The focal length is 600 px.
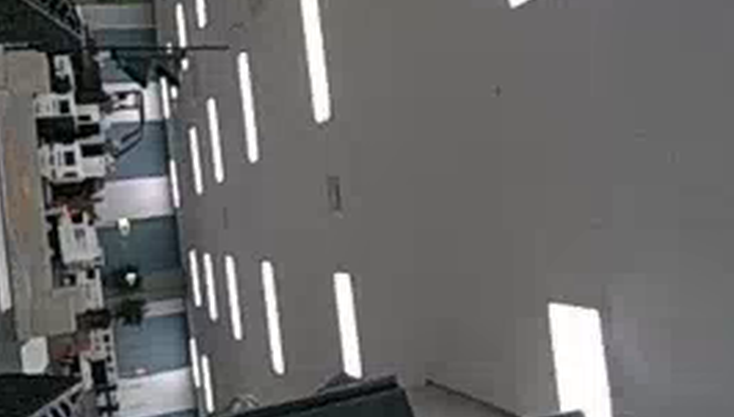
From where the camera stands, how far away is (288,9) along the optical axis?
5.185 meters

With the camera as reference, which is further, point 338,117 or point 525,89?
point 338,117

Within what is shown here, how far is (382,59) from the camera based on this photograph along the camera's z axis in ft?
11.828

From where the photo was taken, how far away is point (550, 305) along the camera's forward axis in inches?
96.26

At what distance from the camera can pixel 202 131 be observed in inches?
385.29

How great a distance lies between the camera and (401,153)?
3.502m

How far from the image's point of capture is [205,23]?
28.031ft

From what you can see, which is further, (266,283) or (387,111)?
(266,283)

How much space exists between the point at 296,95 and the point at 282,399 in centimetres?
346.3

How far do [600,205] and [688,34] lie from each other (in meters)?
0.616

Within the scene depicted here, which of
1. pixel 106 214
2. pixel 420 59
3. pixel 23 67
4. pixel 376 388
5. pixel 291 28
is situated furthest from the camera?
pixel 106 214

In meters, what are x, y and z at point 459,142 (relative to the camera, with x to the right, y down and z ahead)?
(0.433, -0.317, 2.932)

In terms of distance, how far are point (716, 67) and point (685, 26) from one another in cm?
15.4

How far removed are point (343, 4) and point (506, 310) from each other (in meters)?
2.401

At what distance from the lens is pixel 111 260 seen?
13.154 metres

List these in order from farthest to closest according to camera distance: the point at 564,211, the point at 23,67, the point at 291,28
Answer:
the point at 23,67 → the point at 291,28 → the point at 564,211

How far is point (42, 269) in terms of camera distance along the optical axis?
268.72 inches

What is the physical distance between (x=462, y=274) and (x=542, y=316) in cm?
59.0

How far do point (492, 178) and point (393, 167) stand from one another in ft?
3.294

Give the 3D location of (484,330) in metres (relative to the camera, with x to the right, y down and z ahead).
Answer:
(0.542, 0.572, 2.897)

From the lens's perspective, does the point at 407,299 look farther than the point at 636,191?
Yes

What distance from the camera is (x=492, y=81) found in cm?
263.2

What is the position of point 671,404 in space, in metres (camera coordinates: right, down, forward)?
(0.929, 0.603, 1.945)
